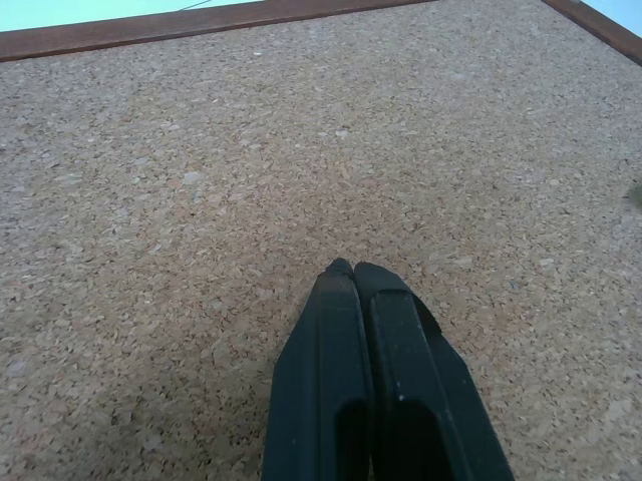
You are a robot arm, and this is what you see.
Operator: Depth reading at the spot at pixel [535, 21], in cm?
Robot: 20.3
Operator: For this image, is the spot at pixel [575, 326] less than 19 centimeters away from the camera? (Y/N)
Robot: Y
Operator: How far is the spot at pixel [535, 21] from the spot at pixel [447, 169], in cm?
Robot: 13.3
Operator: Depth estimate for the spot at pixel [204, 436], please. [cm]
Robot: 8.3
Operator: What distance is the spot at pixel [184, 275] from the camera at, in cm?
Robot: 10.3
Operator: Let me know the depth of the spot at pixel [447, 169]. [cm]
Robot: 13.3
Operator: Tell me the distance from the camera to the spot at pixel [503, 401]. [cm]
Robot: 9.2
